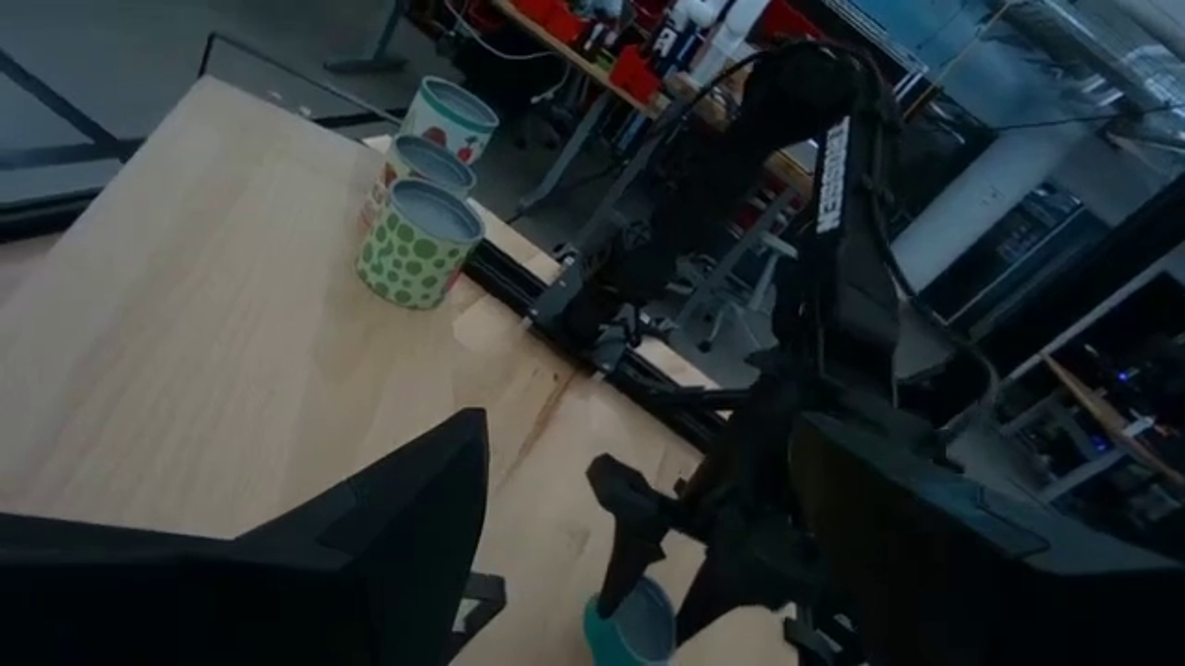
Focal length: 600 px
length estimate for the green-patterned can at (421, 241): 8.3 centimetres
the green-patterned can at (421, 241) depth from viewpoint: 35.7 centimetres
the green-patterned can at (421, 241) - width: 5.7 centimetres
